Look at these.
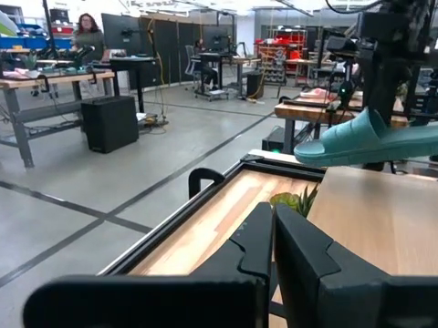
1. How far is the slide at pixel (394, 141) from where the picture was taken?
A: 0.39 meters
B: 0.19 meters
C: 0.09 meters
A
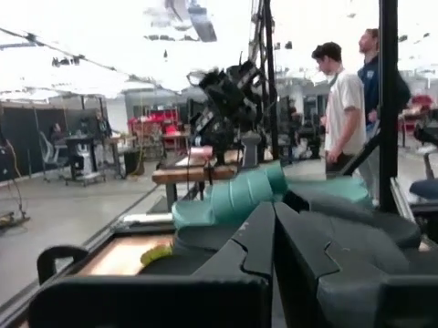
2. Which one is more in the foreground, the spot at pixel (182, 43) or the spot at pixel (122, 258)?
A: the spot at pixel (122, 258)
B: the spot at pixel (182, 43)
A
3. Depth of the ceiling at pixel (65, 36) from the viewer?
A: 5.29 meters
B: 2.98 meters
A
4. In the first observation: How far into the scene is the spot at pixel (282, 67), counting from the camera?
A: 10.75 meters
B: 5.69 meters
B
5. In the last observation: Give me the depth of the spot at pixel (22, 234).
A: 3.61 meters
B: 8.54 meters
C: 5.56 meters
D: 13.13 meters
A
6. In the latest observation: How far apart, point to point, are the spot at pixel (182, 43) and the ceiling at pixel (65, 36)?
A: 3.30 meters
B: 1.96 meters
B
